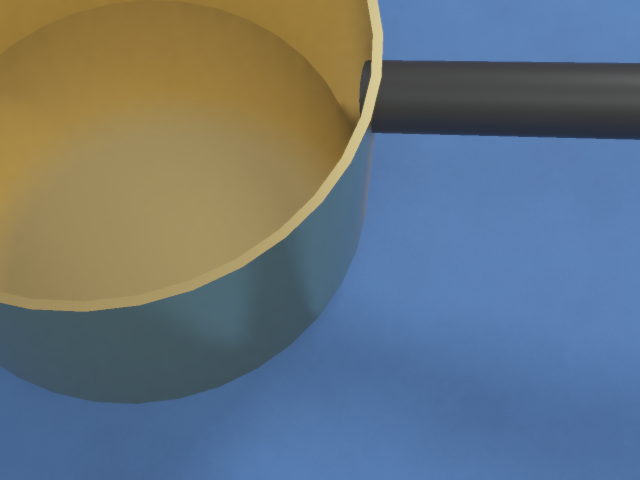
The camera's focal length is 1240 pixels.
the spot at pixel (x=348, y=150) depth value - 35 cm.
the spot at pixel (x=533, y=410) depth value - 42 cm.
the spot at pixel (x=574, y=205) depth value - 45 cm.
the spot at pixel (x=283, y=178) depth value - 45 cm.
